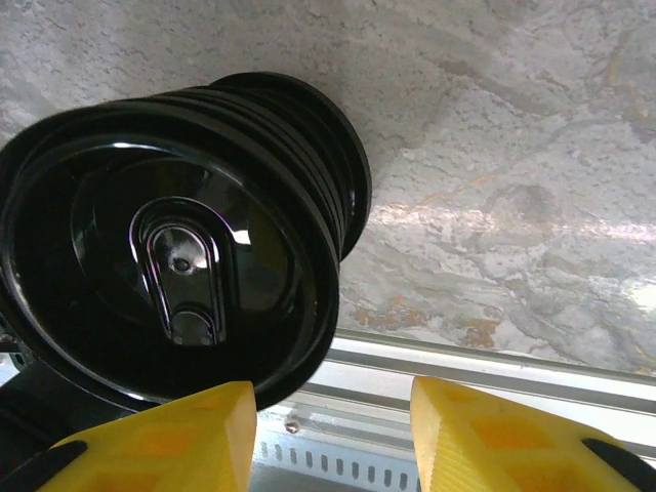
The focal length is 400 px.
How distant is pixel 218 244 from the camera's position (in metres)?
0.109

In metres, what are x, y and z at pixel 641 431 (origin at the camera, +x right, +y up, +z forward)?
(0.156, -0.092, 0.199)

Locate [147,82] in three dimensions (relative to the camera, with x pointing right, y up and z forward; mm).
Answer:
(-86, 77, 187)

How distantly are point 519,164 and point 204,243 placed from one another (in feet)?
0.412

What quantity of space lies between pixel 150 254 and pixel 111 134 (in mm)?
40

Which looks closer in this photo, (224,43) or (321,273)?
(321,273)

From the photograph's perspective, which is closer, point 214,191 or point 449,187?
point 214,191

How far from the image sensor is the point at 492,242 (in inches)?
6.95

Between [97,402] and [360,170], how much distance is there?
0.202 metres

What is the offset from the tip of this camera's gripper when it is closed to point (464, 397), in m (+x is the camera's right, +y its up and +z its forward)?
(0.026, 0.006, -0.015)

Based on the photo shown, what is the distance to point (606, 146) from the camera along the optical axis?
0.488ft

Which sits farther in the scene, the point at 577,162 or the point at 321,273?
the point at 577,162

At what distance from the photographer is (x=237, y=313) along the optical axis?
12.0 centimetres

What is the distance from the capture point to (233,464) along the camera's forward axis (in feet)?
0.246

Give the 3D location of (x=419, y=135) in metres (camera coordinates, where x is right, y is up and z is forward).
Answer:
(0.037, 0.046, 0.165)

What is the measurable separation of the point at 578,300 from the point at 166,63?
215 mm

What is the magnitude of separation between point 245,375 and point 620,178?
155mm

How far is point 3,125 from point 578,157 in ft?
0.945

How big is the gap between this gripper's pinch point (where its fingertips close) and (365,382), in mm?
149

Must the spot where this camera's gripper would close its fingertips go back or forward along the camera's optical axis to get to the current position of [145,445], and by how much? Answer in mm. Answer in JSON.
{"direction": "back", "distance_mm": 24}

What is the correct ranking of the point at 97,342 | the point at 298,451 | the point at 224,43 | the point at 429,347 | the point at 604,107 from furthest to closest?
the point at 298,451 → the point at 429,347 → the point at 224,43 → the point at 604,107 → the point at 97,342

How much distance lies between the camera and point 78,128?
3.27 inches

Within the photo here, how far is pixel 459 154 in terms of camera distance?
164mm

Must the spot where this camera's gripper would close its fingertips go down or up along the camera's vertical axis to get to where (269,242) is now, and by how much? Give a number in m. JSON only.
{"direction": "up", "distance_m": 0.037}

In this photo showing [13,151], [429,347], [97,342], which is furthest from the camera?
[429,347]

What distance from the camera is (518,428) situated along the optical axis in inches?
2.74

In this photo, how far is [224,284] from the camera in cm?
11.5
